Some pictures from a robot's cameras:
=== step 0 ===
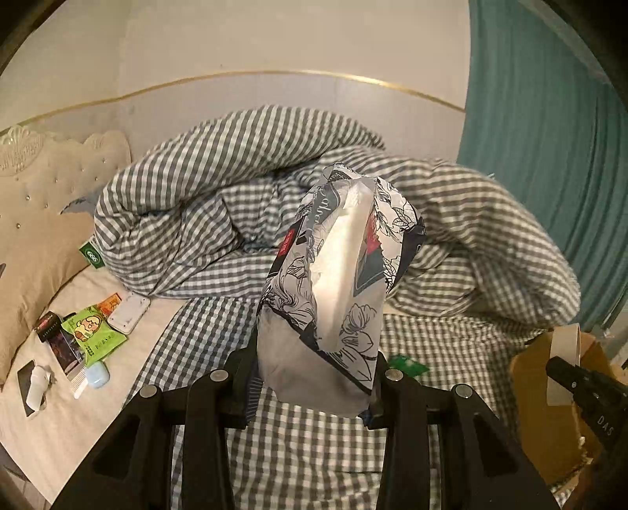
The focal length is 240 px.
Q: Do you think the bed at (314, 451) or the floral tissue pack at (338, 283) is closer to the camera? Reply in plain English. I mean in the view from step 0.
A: Between the bed at (314, 451) and the floral tissue pack at (338, 283), the one that comes first in depth is the floral tissue pack.
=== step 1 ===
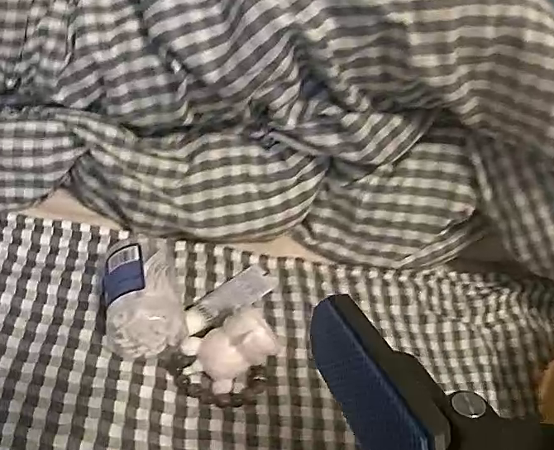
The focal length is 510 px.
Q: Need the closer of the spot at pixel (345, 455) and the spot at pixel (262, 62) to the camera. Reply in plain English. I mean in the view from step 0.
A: For the spot at pixel (345, 455) versus the spot at pixel (262, 62), closer to the camera is the spot at pixel (345, 455).
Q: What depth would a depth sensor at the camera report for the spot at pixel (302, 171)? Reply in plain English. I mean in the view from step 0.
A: The scene depth at the spot at pixel (302, 171) is 46.9 centimeters.
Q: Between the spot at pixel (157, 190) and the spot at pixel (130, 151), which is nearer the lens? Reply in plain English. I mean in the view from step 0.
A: Between the spot at pixel (130, 151) and the spot at pixel (157, 190), the one that comes first in depth is the spot at pixel (157, 190).
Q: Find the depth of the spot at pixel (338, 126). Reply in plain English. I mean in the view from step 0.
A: The distance from the camera to the spot at pixel (338, 126) comes out to 44.4 centimeters.
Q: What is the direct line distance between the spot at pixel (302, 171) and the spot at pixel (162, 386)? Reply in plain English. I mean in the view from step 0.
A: The actual distance between the spot at pixel (302, 171) and the spot at pixel (162, 386) is close to 47.5 centimeters.
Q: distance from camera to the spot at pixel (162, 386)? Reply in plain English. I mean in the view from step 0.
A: Along the camera's viewing axis, the spot at pixel (162, 386) is 30.6 centimeters out.
